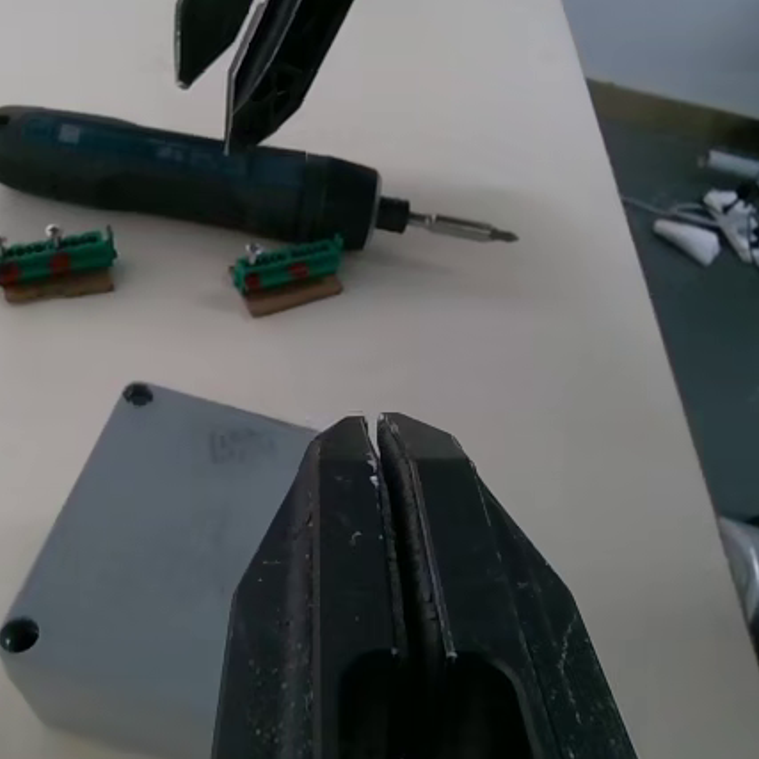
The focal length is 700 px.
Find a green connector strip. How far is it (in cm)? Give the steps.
Position in the image: (311, 260)
Edges: (234, 277), (340, 253)
Size in pixels = √((340 - 234)² + (277 - 253)²) = 109 px
True size ≈ 4.3 cm
Depth = focal length × true size / size in pixels = 700 × 4.3 / 109 = 27.6 cm
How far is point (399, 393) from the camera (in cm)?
25.5
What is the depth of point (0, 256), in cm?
24.9
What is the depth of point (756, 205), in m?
1.520
